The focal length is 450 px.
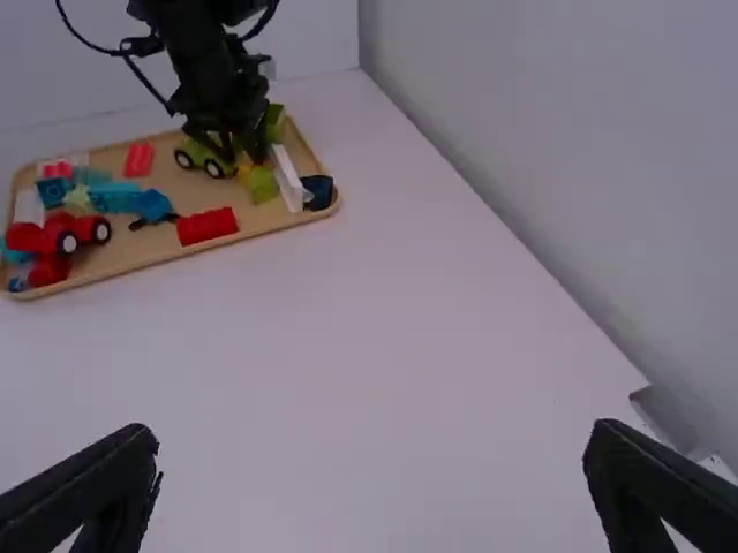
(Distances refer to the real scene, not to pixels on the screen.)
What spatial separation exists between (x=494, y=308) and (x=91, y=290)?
0.418 metres

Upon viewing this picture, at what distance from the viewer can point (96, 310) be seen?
0.452m

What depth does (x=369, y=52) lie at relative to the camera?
0.840 metres

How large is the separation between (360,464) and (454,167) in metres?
0.462

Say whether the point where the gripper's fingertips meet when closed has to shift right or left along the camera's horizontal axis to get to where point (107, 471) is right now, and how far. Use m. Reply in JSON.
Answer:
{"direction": "left", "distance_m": 0.046}

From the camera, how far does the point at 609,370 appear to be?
1.343 feet

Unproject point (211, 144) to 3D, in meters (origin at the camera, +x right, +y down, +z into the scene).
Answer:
(-0.196, -0.170, 0.555)

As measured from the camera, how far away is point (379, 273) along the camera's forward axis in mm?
488

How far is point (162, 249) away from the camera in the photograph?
1.667 feet

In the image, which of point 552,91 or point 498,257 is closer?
point 552,91

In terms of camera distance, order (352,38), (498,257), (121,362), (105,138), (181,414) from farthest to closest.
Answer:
(352,38), (105,138), (498,257), (121,362), (181,414)

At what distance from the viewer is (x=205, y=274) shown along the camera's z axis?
1.595 ft

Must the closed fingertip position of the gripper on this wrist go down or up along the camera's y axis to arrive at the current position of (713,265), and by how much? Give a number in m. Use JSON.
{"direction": "up", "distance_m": 0.047}

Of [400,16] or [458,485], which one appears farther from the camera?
[400,16]

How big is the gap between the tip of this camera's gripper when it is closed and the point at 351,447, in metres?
0.281

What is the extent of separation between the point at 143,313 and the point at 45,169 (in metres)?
0.295

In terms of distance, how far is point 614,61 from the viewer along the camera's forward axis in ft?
1.236

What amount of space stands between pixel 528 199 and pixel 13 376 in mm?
553

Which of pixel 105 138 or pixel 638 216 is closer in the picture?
pixel 638 216

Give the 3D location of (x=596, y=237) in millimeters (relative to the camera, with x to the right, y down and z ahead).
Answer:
(225, -44, 447)

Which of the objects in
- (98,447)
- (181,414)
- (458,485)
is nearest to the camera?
(98,447)

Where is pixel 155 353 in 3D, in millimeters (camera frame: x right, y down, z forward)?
(-200, 66, 419)

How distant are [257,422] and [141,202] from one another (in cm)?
31.1

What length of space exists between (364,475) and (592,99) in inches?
14.98

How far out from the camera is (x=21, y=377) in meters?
0.400

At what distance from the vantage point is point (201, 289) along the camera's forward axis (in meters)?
0.472

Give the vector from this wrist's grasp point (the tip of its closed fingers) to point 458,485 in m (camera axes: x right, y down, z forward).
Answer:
(0.065, 0.119, 0.244)
